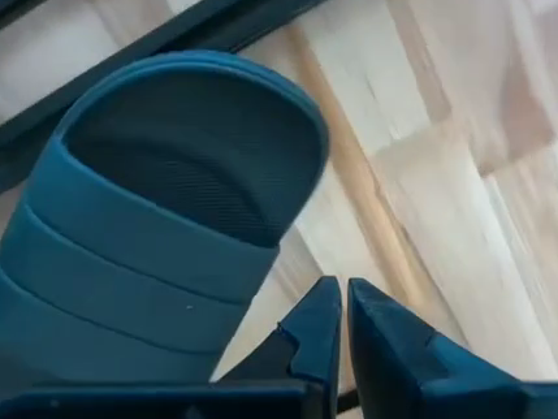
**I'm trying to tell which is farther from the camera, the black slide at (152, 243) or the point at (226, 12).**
The point at (226, 12)

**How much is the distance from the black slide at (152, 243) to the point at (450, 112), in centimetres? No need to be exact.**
Approximately 14 centimetres

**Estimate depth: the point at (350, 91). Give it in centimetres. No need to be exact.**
Approximately 19 centimetres

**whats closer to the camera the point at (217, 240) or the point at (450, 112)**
The point at (217, 240)

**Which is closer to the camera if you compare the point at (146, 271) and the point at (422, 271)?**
The point at (146, 271)

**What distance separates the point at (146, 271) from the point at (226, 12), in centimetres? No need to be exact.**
Approximately 10 centimetres

